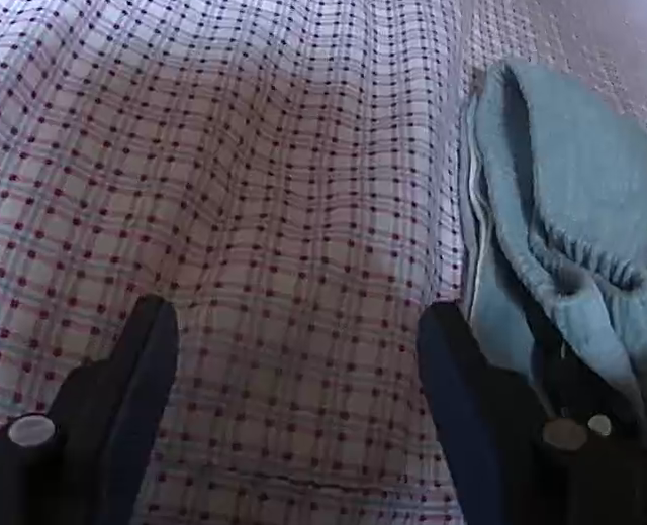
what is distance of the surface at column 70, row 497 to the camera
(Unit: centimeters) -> about 7 centimeters
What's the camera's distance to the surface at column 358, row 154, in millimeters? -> about 217 millimeters
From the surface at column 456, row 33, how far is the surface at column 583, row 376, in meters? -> about 0.18 meters
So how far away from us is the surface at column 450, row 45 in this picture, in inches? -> about 11 inches
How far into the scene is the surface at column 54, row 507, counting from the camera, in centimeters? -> about 7 centimeters
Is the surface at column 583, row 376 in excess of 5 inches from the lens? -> yes
